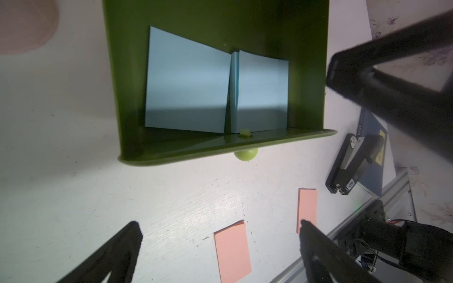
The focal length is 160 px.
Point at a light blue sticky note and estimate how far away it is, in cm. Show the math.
Position in the image: (187, 67)
Endpoints: (147, 76), (228, 83)
Size in pixels = sqrt((228 - 147)**2 + (83 - 76)**2) = 81 px
Actual size ~ 7.7 cm
Depth = focal length * actual size / size in pixels = 160 * 7.7 / 81 = 15.2 cm
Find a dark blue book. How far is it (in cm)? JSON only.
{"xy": [370, 127], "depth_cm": 42.2}
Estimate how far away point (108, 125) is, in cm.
17.9
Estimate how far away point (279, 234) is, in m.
0.280
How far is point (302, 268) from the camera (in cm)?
30.0
